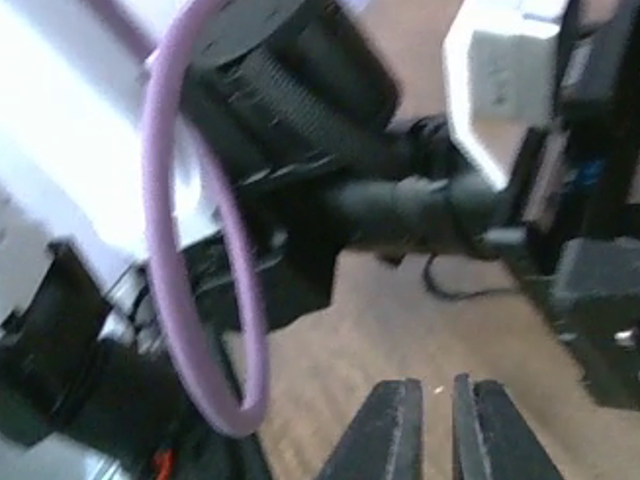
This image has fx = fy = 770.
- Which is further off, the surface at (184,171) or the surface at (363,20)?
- Of the two, the surface at (184,171) and the surface at (363,20), the farther is the surface at (363,20).
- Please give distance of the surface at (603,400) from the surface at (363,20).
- The real-world distance between the surface at (603,400) and the surface at (363,20) is approximately 495 mm.
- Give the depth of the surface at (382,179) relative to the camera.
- Relative to the camera, the surface at (382,179) sits at a depth of 283 mm.
